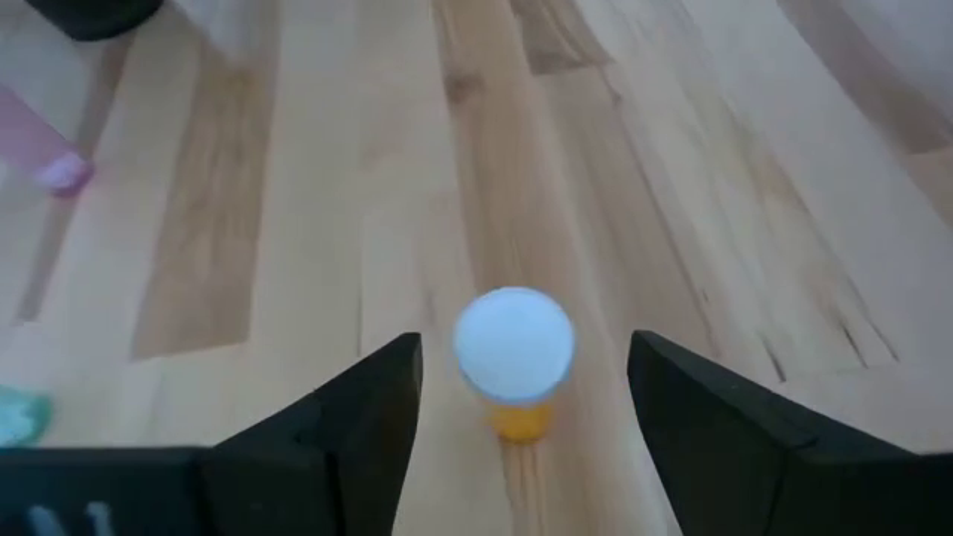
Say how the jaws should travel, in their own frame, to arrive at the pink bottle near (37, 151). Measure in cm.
Move the gripper 20.8 cm left, 3.1 cm up and 12.0 cm forward.
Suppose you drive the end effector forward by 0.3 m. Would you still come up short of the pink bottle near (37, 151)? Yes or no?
No
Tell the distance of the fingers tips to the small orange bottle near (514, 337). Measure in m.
approx 0.007 m
